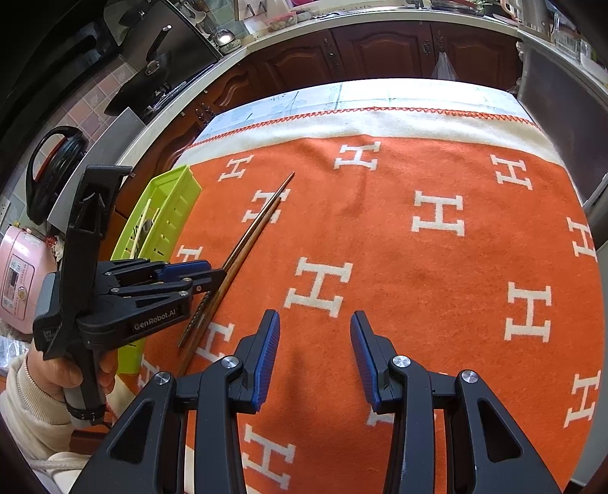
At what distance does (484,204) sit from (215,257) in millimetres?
271

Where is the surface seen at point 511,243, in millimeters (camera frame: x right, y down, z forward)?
(163, -15, 141)

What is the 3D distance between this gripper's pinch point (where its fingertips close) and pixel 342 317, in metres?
0.042

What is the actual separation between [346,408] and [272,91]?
112.8cm

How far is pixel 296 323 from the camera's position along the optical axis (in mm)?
175

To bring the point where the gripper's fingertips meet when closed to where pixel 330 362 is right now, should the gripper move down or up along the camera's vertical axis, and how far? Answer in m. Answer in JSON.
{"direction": "down", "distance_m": 0.035}

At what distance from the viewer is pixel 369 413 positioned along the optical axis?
0.130 meters

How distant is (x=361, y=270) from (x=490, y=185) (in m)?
0.155

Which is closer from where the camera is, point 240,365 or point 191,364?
point 240,365

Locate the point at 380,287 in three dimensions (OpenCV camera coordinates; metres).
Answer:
(0.048, 0.019, 0.166)

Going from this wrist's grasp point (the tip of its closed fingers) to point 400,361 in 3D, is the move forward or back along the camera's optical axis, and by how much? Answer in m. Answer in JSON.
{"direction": "back", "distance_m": 0.053}

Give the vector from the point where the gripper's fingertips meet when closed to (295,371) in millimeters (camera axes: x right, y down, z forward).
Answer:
(-15, 45, 30)

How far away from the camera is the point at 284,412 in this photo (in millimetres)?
147

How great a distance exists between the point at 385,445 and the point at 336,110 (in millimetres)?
400

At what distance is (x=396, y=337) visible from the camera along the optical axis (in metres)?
0.148

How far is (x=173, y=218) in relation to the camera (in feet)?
0.872

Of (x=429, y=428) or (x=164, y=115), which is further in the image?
(x=164, y=115)

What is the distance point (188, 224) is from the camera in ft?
0.929

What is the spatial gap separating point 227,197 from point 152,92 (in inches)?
29.52

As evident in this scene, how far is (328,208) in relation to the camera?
0.696 ft

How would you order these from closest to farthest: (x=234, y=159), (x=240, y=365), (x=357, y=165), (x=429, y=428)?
(x=429, y=428) < (x=240, y=365) < (x=357, y=165) < (x=234, y=159)

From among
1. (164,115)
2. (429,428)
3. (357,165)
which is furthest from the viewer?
(164,115)

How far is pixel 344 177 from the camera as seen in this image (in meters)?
0.223

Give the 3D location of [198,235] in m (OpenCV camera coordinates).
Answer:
(-0.142, -0.032, 0.262)

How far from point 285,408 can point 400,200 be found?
0.195 meters

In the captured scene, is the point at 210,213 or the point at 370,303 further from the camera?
the point at 210,213

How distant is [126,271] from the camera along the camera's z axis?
156 mm
